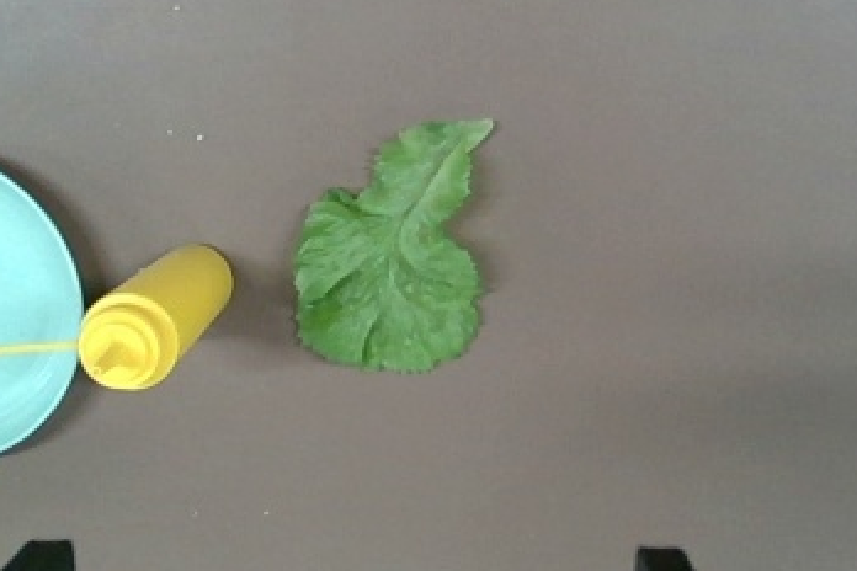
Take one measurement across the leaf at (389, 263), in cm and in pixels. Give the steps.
True size ≈ 14.2 cm
Opposite edges: (383, 367), (397, 136)
Apparent size = √((397 − 383)² + (367 − 136)²) = 231 px
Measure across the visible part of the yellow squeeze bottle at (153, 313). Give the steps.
True size ≈ 4.3 cm
Opposite edges: (131, 280), (181, 353)
Apparent size = √((181 − 131)² + (353 − 280)²) = 88 px
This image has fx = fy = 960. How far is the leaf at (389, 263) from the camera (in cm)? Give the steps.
Depth = focal length × true size ÷ apparent size = 960 × 14.2 ÷ 231 = 59.0 cm
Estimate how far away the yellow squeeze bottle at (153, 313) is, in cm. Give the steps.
Depth = focal length × true size ÷ apparent size = 960 × 4.3 ÷ 88 = 46.9 cm
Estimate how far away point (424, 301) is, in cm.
57.8
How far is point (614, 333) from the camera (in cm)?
58.9
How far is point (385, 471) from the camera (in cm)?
60.6
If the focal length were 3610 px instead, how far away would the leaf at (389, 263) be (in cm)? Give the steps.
Depth = focal length × true size ÷ apparent size = 3610 × 14.2 ÷ 231 = 221.9 cm
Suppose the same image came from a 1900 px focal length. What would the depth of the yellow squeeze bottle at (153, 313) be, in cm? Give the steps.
Depth = focal length × true size ÷ apparent size = 1900 × 4.3 ÷ 88 = 92.8 cm
